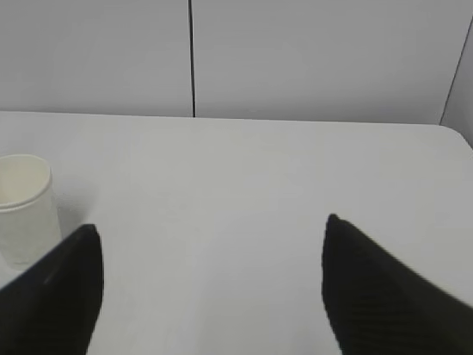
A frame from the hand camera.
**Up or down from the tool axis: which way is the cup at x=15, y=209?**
down

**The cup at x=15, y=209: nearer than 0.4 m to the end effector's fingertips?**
yep

